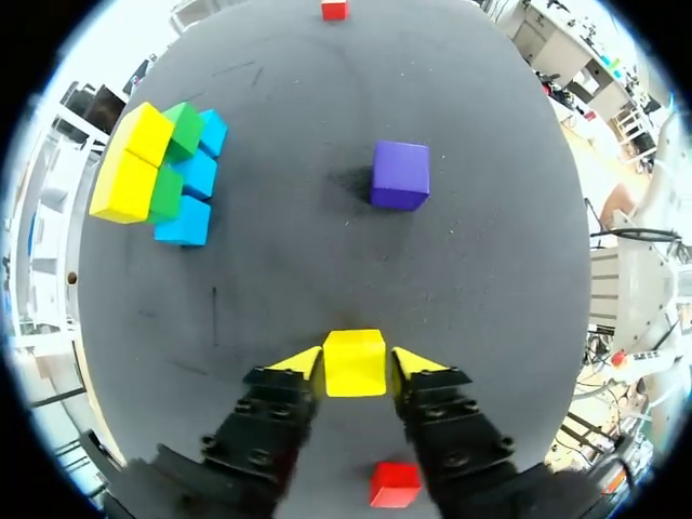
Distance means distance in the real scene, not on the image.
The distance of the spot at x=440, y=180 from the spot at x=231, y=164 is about 0.15 metres.
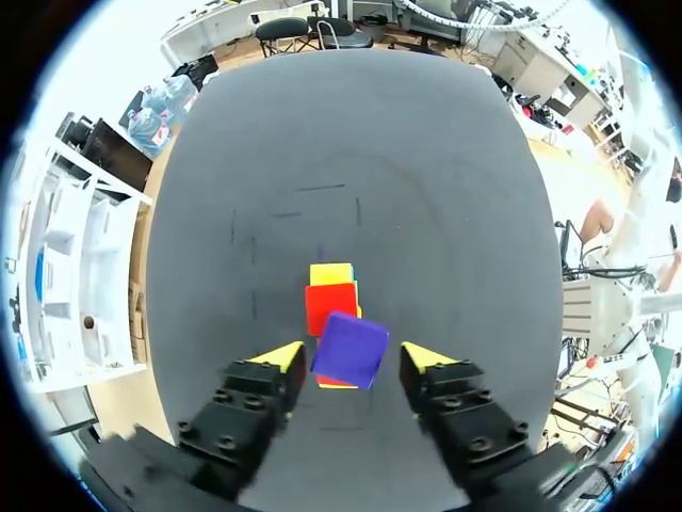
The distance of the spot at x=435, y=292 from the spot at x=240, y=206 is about 0.27 metres.
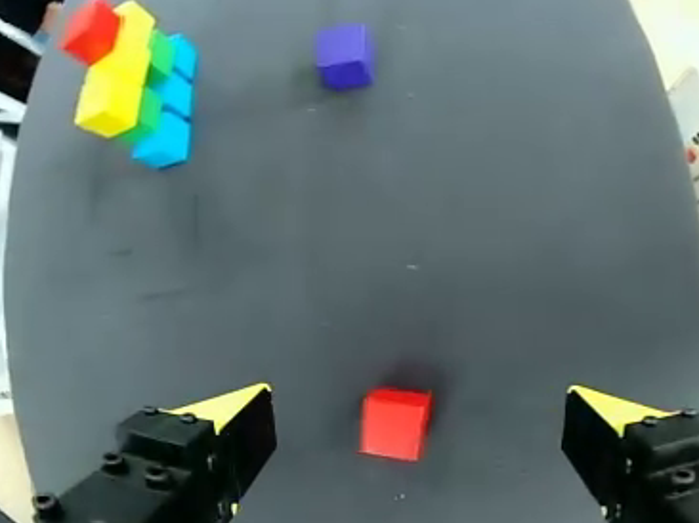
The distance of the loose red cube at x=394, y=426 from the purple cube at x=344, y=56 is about 0.21 metres.
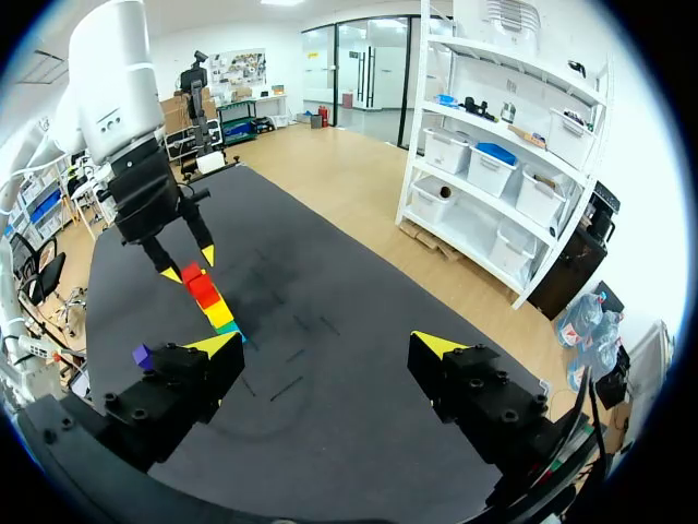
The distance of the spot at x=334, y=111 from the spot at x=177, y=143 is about 2.60 metres.
